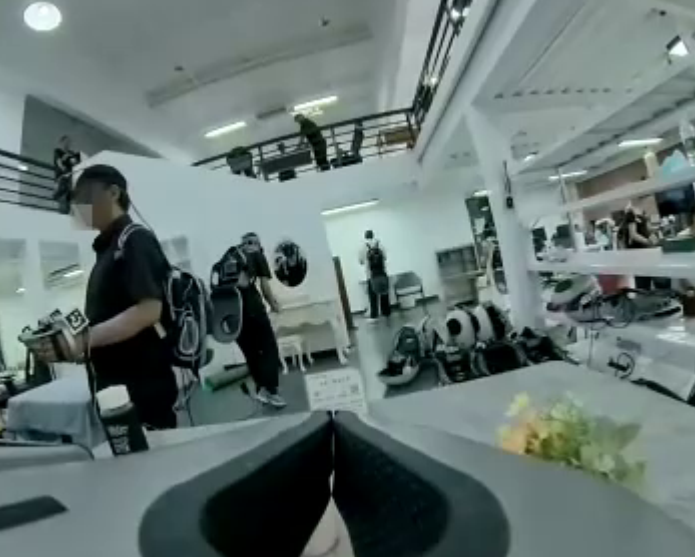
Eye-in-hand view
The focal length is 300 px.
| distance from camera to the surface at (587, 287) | 211 cm |
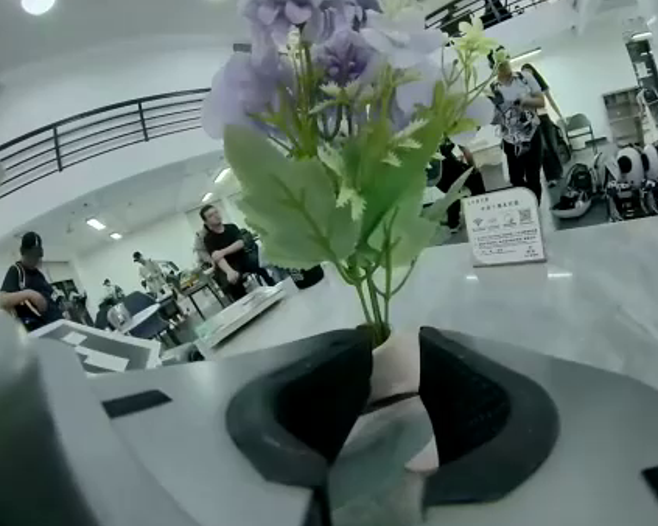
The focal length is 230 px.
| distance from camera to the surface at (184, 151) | 378 cm |
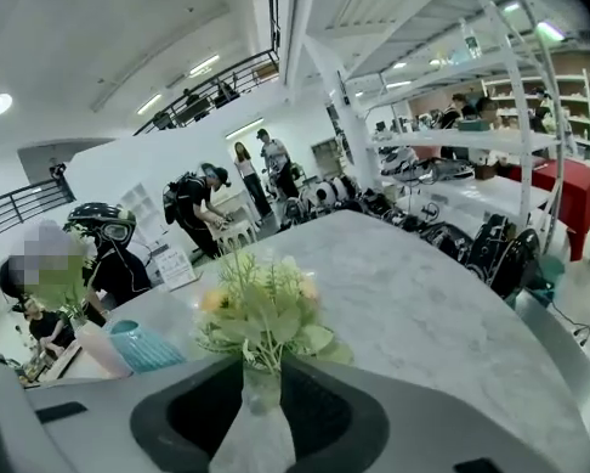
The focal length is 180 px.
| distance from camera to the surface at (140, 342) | 13 cm |
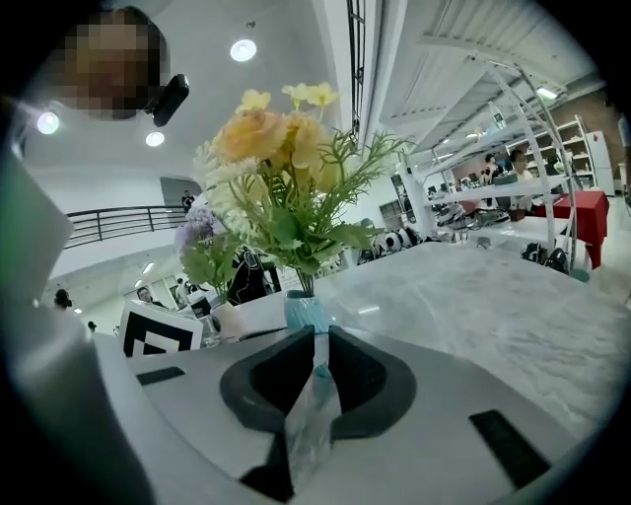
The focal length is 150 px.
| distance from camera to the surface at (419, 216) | 224 cm |
